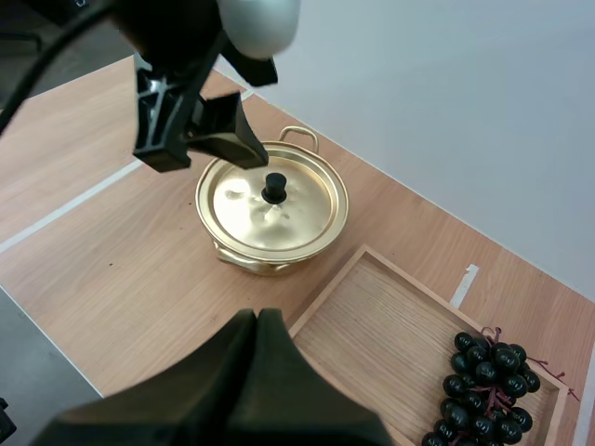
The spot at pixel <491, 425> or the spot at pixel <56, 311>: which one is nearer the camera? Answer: The spot at pixel <491, 425> is nearer.
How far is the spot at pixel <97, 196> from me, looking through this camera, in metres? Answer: 0.465 m or so.
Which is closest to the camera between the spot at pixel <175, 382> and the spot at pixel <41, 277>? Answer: Should be the spot at pixel <175, 382>.
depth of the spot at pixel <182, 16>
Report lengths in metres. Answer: Roughly 0.158 m from the viewpoint.
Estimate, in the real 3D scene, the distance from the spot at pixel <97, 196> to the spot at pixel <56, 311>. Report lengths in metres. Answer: I get 0.156 m.
